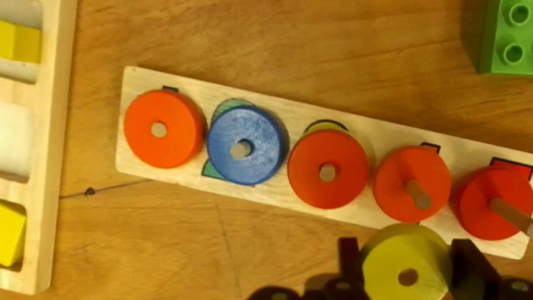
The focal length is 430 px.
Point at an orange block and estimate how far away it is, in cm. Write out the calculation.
Position in the image: (163, 146)
Edge pixels: (124, 115), (203, 142)
Size in the image = √((203 − 124)² + (142 − 115)²) = 83 px
True size ≈ 3.9 cm
Depth = focal length × true size ÷ size in the image = 430 × 3.9 ÷ 83 = 20.2 cm
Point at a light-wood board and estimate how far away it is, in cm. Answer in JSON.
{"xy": [356, 213], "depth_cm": 21.8}
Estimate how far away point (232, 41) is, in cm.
21.4
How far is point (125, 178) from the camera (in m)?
0.23
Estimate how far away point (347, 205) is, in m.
0.22
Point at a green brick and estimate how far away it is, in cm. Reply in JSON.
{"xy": [528, 35], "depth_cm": 18.9}
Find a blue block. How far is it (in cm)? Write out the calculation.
Position in the image: (234, 166)
Edge pixels: (237, 183), (257, 106)
Size in the image = √((257 − 237)² + (183 − 106)²) = 80 px
True size ≈ 3.9 cm
Depth = focal length × true size ÷ size in the image = 430 × 3.9 ÷ 80 = 21.0 cm
